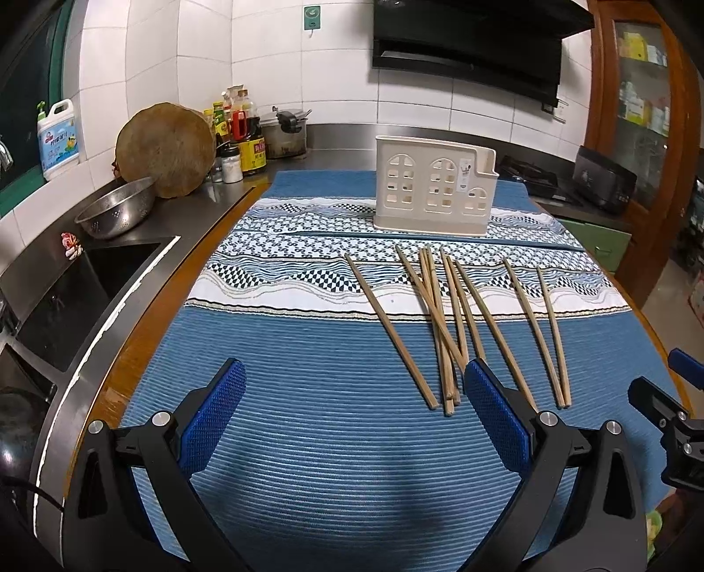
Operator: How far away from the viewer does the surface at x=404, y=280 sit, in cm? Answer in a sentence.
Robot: The surface at x=404, y=280 sits 32.7 centimetres from the camera.
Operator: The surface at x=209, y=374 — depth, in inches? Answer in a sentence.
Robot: The distance from the camera to the surface at x=209, y=374 is 8.5 inches.
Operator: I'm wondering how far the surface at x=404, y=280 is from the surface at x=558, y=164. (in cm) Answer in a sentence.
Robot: The distance from the surface at x=558, y=164 to the surface at x=404, y=280 is 137.7 centimetres.
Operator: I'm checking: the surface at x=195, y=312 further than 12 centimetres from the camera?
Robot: yes
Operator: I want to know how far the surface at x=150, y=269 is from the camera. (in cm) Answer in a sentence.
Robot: The estimated depth of the surface at x=150, y=269 from the camera is 36.9 centimetres.
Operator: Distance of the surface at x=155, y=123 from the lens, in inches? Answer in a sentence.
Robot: The range from the camera to the surface at x=155, y=123 is 19.8 inches.
